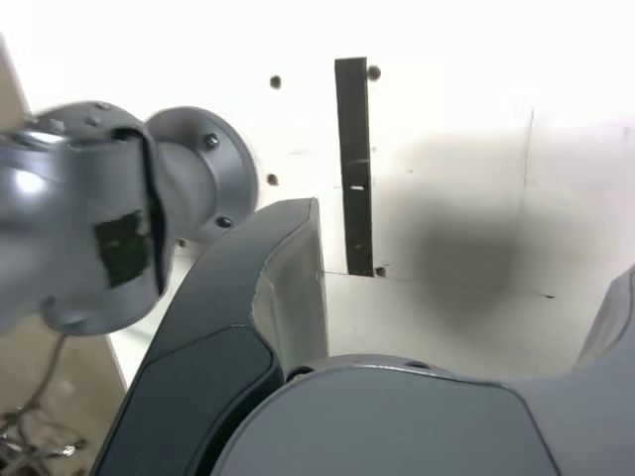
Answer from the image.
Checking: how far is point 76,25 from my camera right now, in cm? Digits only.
28.1
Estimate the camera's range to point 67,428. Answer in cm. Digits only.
209.5
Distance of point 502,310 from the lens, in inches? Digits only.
10.5
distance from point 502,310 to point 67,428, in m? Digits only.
2.550
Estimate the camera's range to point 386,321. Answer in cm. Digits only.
30.1
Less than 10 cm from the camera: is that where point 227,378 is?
yes
